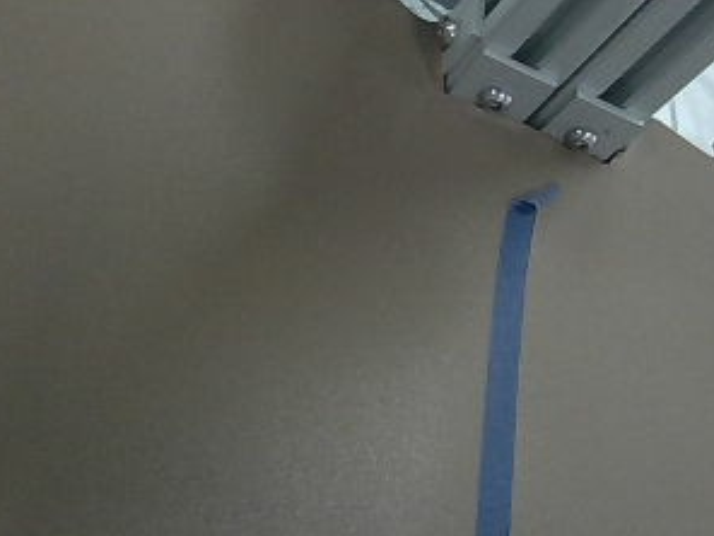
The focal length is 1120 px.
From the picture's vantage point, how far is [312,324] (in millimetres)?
288

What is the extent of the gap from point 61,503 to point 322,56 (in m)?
0.15

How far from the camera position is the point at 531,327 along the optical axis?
0.32m

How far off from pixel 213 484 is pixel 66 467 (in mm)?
33

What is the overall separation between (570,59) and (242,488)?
15.8 centimetres

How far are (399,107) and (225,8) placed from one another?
0.06m

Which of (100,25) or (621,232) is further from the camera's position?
(621,232)

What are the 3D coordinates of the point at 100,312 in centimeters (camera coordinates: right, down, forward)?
(-6.0, 1.0, 26.4)

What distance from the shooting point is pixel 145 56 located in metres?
0.30

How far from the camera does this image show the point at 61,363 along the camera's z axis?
25.5 centimetres

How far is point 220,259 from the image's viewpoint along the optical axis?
0.28m

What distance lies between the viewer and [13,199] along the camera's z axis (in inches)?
10.56

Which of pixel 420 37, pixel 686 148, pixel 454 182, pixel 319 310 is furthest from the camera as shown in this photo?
pixel 686 148

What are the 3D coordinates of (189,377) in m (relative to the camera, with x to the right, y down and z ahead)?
(-0.039, 0.026, 0.266)

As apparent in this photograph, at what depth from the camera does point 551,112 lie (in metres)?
0.35

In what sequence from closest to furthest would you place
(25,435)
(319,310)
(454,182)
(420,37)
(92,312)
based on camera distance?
(25,435) < (92,312) < (319,310) < (454,182) < (420,37)

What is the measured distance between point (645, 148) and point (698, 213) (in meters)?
0.03

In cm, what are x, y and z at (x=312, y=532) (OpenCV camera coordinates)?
(-1.0, 6.0, 26.1)

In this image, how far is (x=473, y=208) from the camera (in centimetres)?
33.0

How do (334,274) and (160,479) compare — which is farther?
(334,274)

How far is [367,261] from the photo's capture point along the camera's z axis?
1.001 ft

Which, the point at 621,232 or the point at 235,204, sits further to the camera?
the point at 621,232

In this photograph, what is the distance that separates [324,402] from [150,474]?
4.8cm
